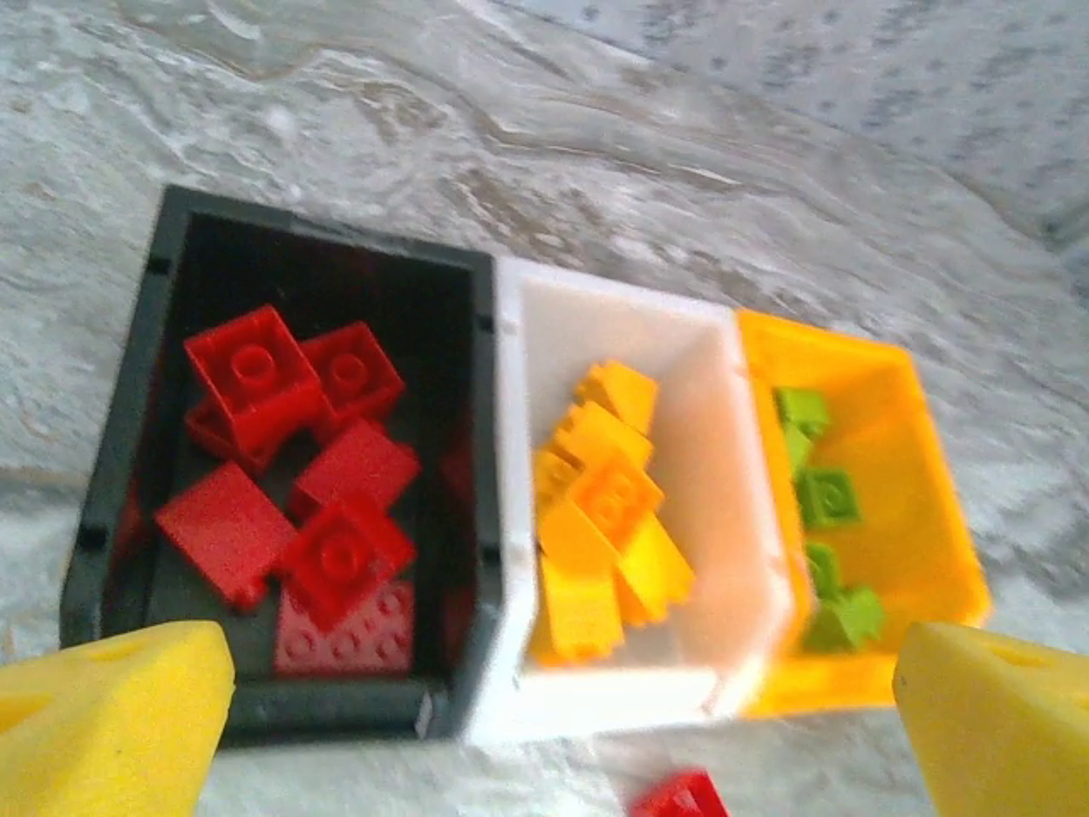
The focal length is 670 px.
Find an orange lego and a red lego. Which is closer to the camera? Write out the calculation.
Orange lego: at (610, 383), depth ~ 32.8 cm
Red lego: at (222, 523), depth ~ 23.1 cm
Depths: 23.1 < 32.8
Answer: red lego
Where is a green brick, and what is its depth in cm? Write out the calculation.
Location: (826, 492)
Edges: (821, 469), (833, 527)
Size in the image = sqrt((833 - 821)**2 + (527 - 469)**2) = 59 px
Real size ~ 3.4 cm
Distance from the camera = focal length * real size / size in the image = 670 * 3.4 / 59 = 38.6 cm
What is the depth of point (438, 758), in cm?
26.0
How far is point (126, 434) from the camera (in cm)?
19.0
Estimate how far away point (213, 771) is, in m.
0.229
